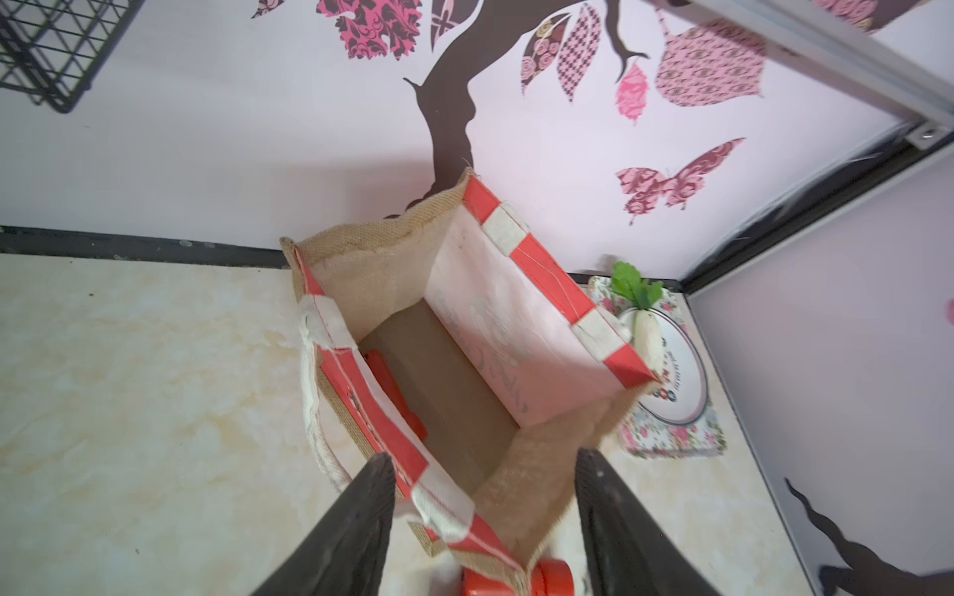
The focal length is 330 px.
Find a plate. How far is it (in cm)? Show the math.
Location: (677, 402)
Edge pixels: (671, 423), (681, 328)
Span in the image = √((681 − 671)² + (423 − 328)²) = 96 px
Real span ≈ 17.5 cm
Distance from the camera = focal length × real span / span in the image = 330 × 17.5 / 96 = 60.2 cm
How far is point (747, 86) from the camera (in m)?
0.399
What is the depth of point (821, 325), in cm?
58.7
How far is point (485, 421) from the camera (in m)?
0.437
